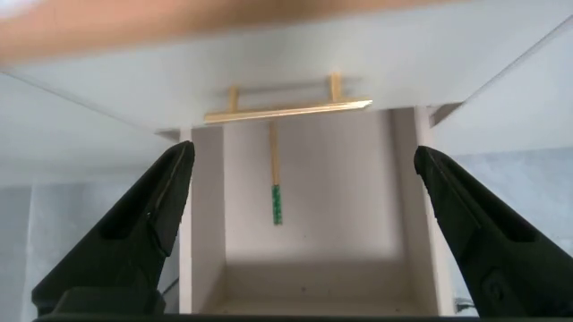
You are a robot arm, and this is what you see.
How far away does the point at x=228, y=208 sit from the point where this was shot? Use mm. Around 536 millimeters.
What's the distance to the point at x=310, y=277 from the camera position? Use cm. Around 50.2 centimeters.
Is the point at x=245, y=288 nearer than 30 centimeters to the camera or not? no
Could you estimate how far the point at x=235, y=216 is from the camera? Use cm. It's about 53.3 centimeters away.
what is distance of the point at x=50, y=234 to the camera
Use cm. Approximately 98.7 centimeters.
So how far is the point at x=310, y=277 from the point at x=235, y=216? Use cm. About 16.8 centimeters, straight-line.
